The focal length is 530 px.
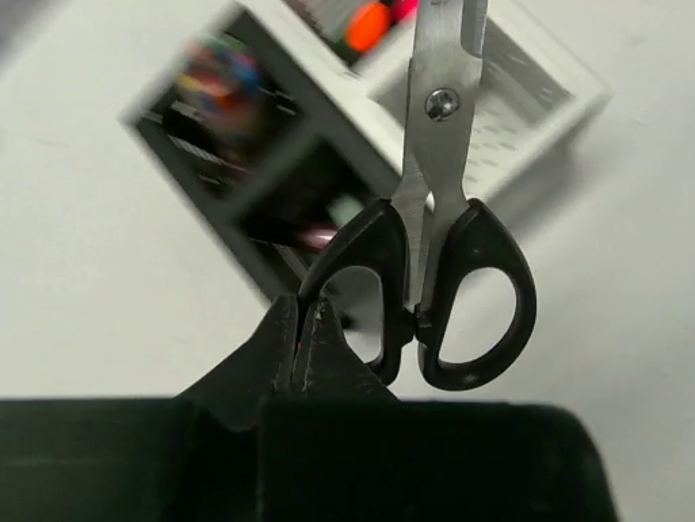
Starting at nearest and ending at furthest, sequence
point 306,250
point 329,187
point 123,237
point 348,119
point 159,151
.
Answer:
point 348,119 < point 159,151 < point 329,187 < point 306,250 < point 123,237

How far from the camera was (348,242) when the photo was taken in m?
0.131

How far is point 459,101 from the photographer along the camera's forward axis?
0.111m

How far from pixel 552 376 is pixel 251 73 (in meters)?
0.296

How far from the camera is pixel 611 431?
38.4cm

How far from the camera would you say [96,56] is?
1.641 feet

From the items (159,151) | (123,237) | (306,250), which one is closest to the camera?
(159,151)

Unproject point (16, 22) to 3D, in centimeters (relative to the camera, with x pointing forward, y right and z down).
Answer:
(52.9, -34.4, -24.8)

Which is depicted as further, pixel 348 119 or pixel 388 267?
pixel 348 119

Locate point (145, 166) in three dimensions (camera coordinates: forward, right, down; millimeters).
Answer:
(482, -187, -88)

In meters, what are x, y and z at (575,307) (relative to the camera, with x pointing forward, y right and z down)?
(0.393, 0.165, 0.033)

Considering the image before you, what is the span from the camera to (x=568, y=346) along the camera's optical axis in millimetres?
393

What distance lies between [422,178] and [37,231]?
0.502m

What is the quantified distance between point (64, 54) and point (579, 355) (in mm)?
538

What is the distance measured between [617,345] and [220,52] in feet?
1.088

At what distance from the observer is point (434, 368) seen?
6.01 inches

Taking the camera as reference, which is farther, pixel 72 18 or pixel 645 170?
pixel 72 18

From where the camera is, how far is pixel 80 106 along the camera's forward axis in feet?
1.648

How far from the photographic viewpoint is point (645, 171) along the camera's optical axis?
15.15 inches

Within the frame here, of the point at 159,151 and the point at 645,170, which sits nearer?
the point at 159,151

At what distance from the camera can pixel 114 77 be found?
0.494 m

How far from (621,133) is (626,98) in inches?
1.03

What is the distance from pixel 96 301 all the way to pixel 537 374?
388mm
